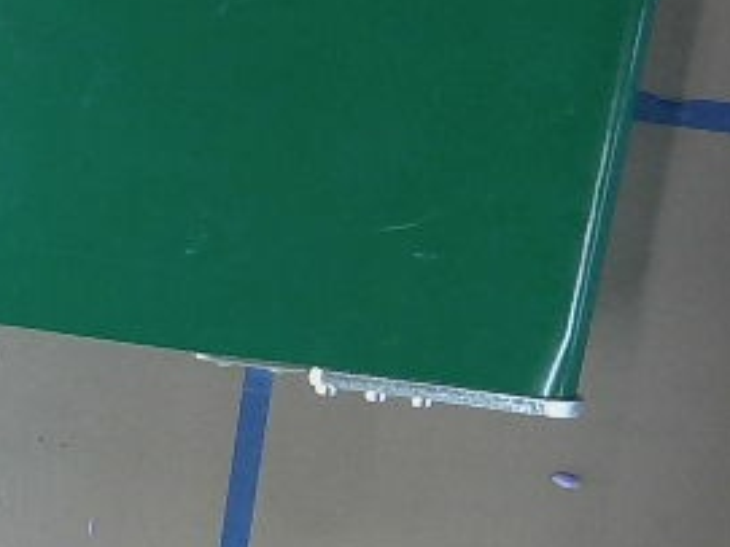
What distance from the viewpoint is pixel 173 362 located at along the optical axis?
0.424 m

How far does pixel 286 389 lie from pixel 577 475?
109 mm

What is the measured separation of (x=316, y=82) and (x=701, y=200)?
0.516 feet

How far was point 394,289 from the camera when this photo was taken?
361 mm

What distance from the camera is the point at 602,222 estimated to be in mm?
367

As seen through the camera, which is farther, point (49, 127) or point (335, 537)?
point (335, 537)

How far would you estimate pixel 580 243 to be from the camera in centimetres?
36.7

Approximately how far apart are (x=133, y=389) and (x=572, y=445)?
0.156 metres

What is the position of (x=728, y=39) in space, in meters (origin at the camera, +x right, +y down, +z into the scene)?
(0.119, -0.077, 0.431)

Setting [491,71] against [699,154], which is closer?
[491,71]

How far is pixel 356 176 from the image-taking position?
35.6cm

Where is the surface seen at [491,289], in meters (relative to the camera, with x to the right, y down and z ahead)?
(0.036, 0.005, 0.365)

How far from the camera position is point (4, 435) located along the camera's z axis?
42.0 cm

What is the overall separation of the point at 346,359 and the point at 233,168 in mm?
64

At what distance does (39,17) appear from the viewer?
34.0 centimetres

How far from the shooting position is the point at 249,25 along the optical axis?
347 millimetres

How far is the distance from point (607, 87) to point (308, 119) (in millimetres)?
84

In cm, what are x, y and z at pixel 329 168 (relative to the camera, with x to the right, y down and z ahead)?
(-1.0, -3.0, 35.5)

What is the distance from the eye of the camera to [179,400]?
16.79 inches

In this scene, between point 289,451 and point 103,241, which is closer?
point 103,241

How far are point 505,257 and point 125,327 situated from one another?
0.364 ft
